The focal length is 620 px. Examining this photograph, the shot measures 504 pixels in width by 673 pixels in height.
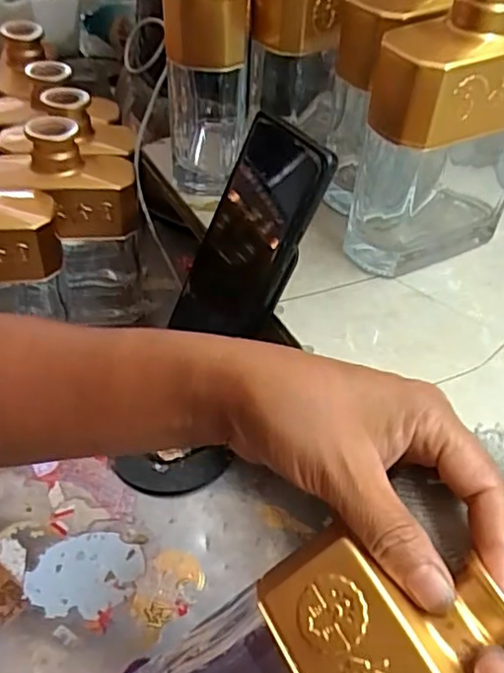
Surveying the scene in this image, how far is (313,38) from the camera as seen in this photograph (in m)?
0.440

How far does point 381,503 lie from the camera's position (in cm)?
22.7

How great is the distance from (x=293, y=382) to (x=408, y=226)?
216mm

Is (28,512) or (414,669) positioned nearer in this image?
(414,669)

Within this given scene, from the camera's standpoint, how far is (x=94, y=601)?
0.374 meters

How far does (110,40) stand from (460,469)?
813 millimetres

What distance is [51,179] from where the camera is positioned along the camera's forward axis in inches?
18.24

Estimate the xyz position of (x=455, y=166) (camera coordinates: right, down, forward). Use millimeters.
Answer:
(152, -126, 472)

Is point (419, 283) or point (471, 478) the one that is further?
point (419, 283)

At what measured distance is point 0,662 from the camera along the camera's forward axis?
344 millimetres

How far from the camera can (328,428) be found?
234mm

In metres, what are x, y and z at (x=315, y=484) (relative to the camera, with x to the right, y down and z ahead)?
(0.024, 0.057, 0.235)

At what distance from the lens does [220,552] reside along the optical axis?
404mm

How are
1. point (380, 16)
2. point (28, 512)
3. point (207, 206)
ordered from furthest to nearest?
point (207, 206), point (28, 512), point (380, 16)

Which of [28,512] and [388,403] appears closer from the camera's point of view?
[388,403]

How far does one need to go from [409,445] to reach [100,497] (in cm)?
25.3

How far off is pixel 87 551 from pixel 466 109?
34.6 cm

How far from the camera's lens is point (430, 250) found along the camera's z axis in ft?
1.390

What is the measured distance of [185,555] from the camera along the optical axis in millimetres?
402

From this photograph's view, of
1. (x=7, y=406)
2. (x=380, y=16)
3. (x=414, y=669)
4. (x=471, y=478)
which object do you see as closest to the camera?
(x=414, y=669)

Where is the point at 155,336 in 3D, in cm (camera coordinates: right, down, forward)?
(-4.2, 0.1, 27.5)

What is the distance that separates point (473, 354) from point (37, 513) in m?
0.297

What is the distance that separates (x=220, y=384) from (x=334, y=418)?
0.048m
